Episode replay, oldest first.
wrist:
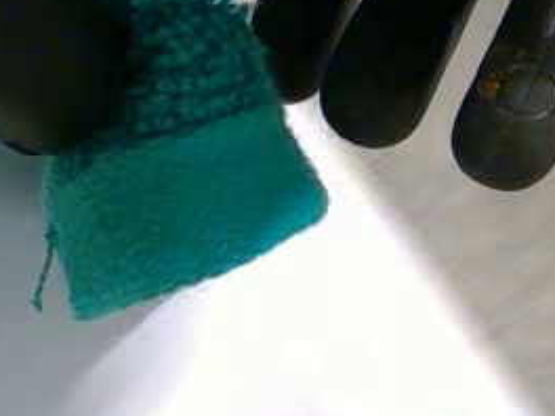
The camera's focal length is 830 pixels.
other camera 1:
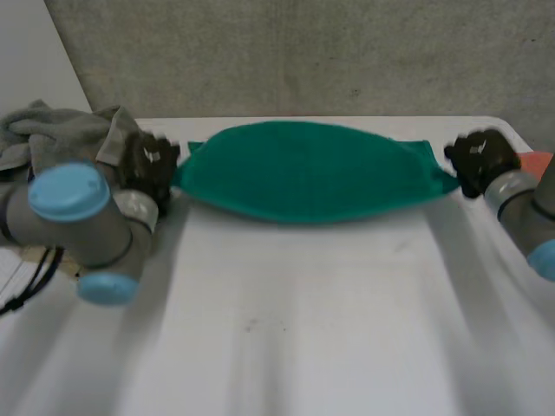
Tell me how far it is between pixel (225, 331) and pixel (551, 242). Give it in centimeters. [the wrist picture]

31.6 cm

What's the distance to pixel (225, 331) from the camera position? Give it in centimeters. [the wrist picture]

33.3 cm

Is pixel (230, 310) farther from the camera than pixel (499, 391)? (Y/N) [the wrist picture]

N

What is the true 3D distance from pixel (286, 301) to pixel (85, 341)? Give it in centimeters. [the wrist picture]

14.1 cm

